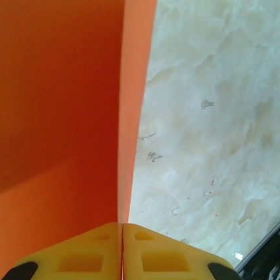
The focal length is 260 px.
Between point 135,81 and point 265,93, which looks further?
point 265,93

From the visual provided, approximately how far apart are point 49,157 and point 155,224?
0.099m

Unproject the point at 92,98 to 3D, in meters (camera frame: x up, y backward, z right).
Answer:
(0.019, -0.117, -0.022)

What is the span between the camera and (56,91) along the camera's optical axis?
0.105m

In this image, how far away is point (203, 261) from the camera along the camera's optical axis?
6.5cm

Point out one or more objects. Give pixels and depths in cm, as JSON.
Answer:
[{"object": "paper", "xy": [20, 111], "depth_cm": 9.7}]

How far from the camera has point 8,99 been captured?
9.3 cm

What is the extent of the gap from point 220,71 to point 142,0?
79 mm

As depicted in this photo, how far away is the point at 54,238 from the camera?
0.124 m

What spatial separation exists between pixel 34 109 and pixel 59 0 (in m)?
0.042

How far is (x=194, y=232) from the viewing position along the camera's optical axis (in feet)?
0.717

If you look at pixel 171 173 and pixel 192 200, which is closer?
pixel 171 173

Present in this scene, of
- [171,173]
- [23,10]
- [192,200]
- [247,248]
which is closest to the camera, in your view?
[23,10]

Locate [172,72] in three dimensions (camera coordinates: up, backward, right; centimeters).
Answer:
(3.8, -14.7, 1.8)

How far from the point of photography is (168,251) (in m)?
0.071

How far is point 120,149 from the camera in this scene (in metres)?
0.137

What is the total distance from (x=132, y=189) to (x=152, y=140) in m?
0.031

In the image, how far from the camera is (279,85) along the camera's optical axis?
0.799ft
